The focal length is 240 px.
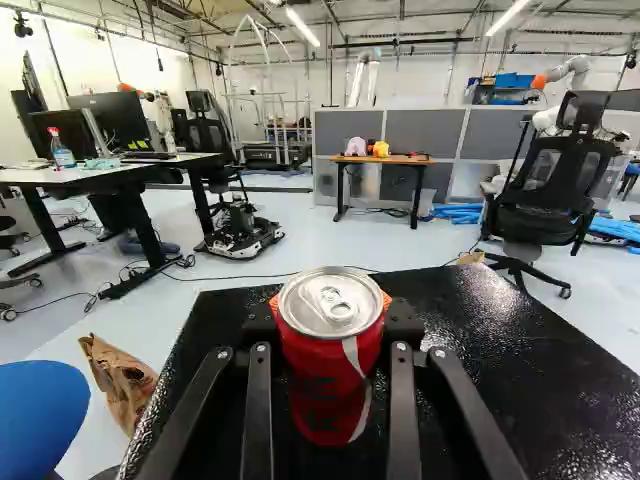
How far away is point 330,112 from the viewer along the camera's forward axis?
2.725 meters

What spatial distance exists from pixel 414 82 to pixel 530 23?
290.6 centimetres

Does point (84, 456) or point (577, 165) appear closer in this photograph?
point (84, 456)

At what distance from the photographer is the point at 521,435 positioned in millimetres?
185

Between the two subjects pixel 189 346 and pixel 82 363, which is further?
pixel 82 363

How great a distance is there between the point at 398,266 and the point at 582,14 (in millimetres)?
8393

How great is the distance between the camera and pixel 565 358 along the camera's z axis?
24.6cm

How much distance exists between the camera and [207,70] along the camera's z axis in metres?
6.664

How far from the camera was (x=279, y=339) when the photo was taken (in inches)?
5.35

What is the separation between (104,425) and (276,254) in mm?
1428

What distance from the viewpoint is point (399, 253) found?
213.8 cm

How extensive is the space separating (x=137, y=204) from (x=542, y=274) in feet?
9.015

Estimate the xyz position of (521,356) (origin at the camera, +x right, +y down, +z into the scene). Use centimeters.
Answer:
(20.2, 11.2, 25.0)

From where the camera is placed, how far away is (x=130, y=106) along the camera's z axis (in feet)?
5.175

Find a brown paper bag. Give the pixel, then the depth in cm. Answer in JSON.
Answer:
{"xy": [118, 380], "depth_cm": 78.7}

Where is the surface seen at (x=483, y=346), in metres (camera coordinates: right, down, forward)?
(0.169, 0.106, 0.263)

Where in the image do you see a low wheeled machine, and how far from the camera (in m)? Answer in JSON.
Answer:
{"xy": [241, 233], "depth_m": 2.075}

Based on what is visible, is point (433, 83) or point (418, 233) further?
point (433, 83)

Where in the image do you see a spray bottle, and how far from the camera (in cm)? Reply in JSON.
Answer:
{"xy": [60, 149], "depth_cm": 139.7}

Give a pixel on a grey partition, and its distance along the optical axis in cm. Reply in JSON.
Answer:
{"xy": [412, 133], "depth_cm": 267.3}

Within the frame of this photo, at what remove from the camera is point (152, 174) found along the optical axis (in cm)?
148.1
